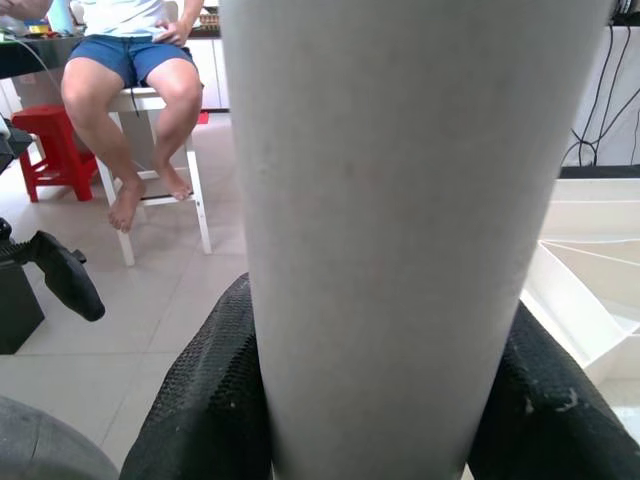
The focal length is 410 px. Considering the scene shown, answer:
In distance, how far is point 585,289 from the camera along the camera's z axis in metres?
0.26

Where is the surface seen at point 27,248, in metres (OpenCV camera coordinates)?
(-0.207, 0.012, 0.289)

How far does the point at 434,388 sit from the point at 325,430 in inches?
0.64

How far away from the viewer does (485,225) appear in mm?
50

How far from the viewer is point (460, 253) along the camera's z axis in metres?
0.05

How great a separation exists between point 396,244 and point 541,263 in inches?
11.50

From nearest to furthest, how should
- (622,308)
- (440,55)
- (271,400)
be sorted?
1. (440,55)
2. (271,400)
3. (622,308)

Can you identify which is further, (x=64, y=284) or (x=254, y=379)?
(x=64, y=284)

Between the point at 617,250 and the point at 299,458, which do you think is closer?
the point at 299,458

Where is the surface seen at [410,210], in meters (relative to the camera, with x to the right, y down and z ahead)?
(0.011, -0.003, 0.048)

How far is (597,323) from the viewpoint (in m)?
0.24

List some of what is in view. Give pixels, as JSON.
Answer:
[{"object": "white chair", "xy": [150, 104]}]

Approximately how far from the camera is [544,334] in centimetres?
6.6

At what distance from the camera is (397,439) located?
5.6 centimetres

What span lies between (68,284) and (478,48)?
0.32 metres

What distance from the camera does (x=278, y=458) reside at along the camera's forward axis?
6.4cm

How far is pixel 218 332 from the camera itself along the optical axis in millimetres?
64

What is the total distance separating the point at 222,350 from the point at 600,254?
33.8 centimetres
